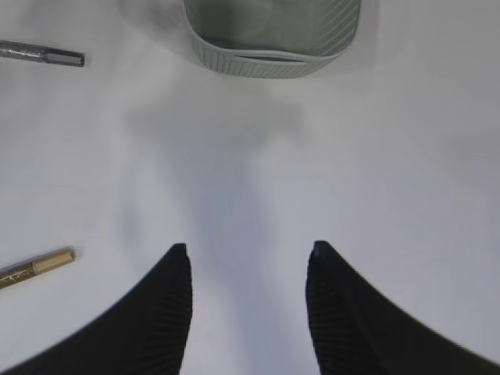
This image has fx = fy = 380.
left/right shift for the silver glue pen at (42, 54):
0.187 metres left
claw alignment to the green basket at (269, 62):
0.023 metres right and 0.024 metres up
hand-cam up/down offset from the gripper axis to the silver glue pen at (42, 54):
0.024 metres up
